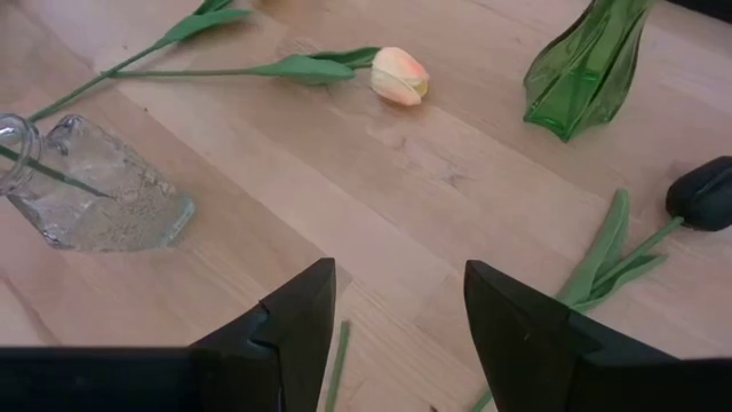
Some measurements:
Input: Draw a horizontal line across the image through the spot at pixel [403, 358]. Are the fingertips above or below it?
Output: above
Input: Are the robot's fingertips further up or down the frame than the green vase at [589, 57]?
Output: down
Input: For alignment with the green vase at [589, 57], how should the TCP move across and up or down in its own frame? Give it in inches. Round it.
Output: right by 5 inches, up by 2 inches
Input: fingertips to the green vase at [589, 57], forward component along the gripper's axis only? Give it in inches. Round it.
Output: 5 inches
